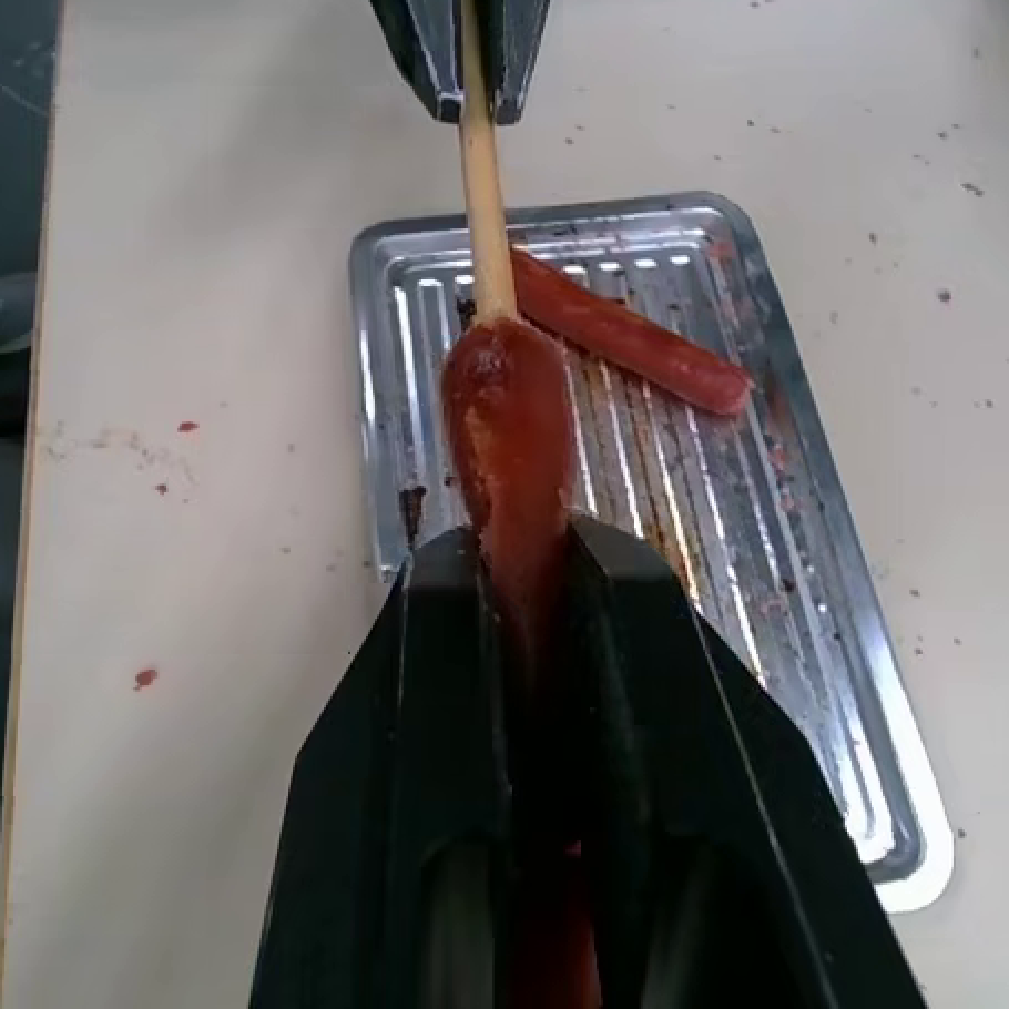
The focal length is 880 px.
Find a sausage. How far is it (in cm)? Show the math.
Position in the image: (604, 327)
Edge pixels: (610, 363), (636, 314)
Size in pixels = sqrt((636 - 610)^2 + (363 - 314)^2) = 55 px
True size ≈ 1.6 cm
Depth = focal length * true size / size in pixels = 880 * 1.6 / 55 = 25.6 cm
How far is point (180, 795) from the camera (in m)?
0.22
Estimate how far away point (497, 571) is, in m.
0.08
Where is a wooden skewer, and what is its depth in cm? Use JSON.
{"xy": [495, 293], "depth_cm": 10.9}
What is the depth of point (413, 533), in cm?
24.7
